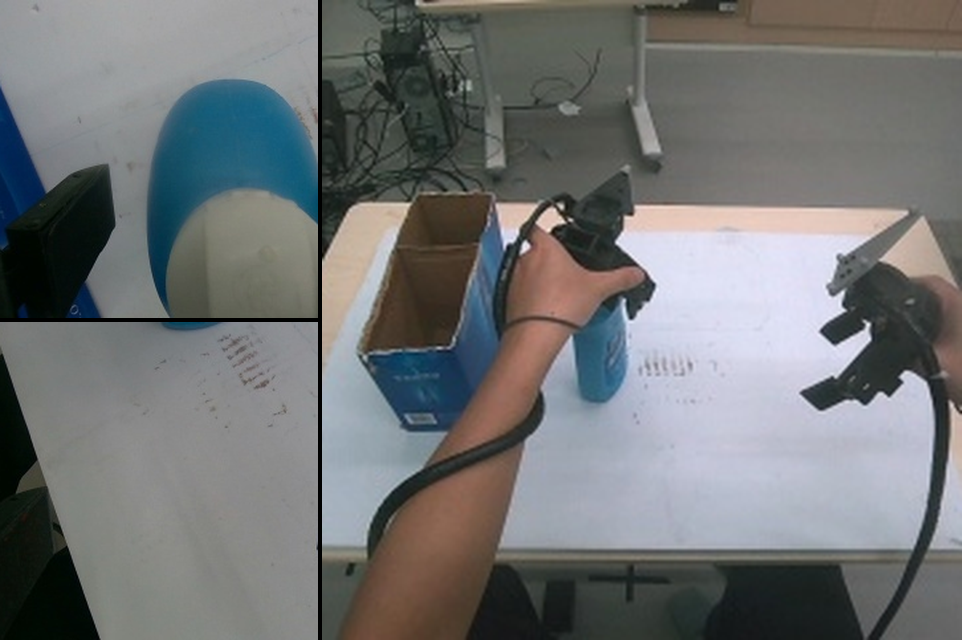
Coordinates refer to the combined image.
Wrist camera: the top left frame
(1) Am I right that the spot at pixel (55, 174) is closer to the camera than the spot at pixel (59, 249), or not? (yes/no)
Solution: no
(2) What's the as-the-crow-flies distance from the spot at pixel (90, 77) to the bottle at (234, 147) (cm)?
Solution: 20.9 cm
(3) How much distance separates the camera from the bottle at (234, 147) (cm)?
Solution: 6.9 cm
(4) Which is farther from the spot the photo was taken from, the spot at pixel (90, 77) or the spot at pixel (48, 202)?
Solution: the spot at pixel (90, 77)
(5) what is distance of the spot at pixel (236, 139) to the camera
Use cm.
Solution: 7.1 cm
(6) Could you work out the distance between the spot at pixel (44, 87) and the spot at pixel (48, 202) (cm)?
Solution: 20.7 cm
(7) Find the distance between the spot at pixel (44, 87) and the camera. Use cm.
Solution: 26.0 cm
